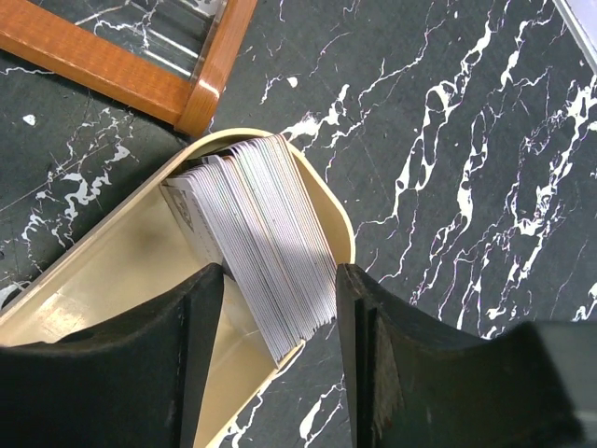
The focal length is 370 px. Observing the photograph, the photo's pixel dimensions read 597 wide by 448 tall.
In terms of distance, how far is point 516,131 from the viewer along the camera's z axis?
0.286m

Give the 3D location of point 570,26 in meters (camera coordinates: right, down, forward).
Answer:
(0.221, -0.164, 0.296)

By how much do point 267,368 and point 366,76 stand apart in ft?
0.574

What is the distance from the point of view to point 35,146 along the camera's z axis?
157mm

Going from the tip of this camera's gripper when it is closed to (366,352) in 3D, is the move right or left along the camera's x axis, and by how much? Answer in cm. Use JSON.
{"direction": "right", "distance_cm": 2.4}

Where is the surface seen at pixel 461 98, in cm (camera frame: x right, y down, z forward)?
(11.4, -9.1, 25.7)

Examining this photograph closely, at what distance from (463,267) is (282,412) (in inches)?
6.67

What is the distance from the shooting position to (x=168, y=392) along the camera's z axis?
0.077 m

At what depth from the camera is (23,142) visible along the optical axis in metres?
0.154

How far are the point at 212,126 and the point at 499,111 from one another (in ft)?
0.716

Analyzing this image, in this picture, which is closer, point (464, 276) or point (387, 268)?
point (387, 268)

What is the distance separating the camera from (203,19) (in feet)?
0.581

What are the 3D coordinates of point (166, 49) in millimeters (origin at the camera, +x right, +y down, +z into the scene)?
(-63, -85, 172)

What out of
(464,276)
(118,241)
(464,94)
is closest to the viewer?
(118,241)

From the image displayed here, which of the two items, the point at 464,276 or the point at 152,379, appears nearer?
the point at 152,379

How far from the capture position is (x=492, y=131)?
27.5cm

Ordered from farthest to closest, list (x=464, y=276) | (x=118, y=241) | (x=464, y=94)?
(x=464, y=276) → (x=464, y=94) → (x=118, y=241)

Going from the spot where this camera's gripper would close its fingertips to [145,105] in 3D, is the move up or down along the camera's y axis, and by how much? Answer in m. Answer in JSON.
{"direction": "up", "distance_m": 0.067}

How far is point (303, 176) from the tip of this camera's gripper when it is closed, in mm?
43

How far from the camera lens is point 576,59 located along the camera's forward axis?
0.306 metres

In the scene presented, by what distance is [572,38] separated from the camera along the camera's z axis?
11.81 inches

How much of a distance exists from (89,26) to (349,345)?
0.557ft

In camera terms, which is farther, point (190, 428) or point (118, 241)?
point (118, 241)

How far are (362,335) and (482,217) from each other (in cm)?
23.0

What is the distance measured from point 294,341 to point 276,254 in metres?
0.039

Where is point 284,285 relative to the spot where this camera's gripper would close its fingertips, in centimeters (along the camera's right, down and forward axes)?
(0.2, 0.7, 0.2)

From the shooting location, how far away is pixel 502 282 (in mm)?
304
